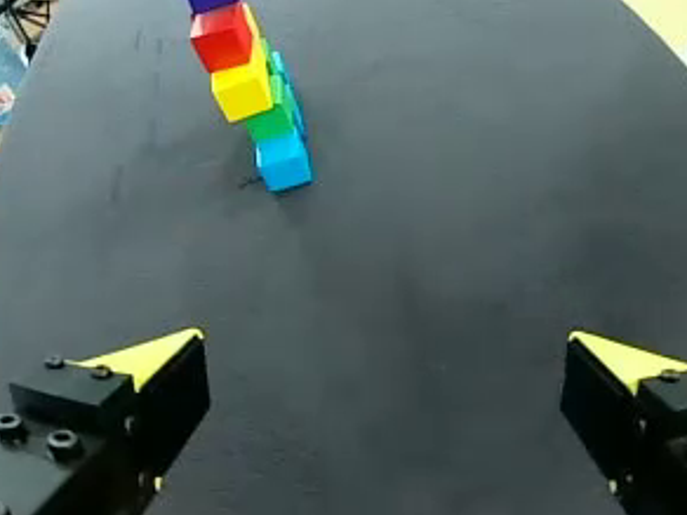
**Question:** The spot at (245, 255) closer than 0.8 metres to the lens? Answer yes or no.
**Answer:** Yes.

**Question:** The spot at (518, 469) closer than 0.55 metres to the lens? Answer yes or no.
**Answer:** Yes.

**Question:** The spot at (584, 349) closer than 0.2 metres to the lens? Answer yes or no.
**Answer:** Yes.

**Question:** The spot at (485, 297) closer than 0.42 metres to the lens? Answer yes or no.
**Answer:** Yes.

**Question:** The spot at (274, 168) closer than 0.1 metres to the lens? Answer yes or no.
**Answer:** No.

**Question:** The spot at (619, 165) closer than 0.7 metres to the lens? Answer yes or no.
**Answer:** Yes.

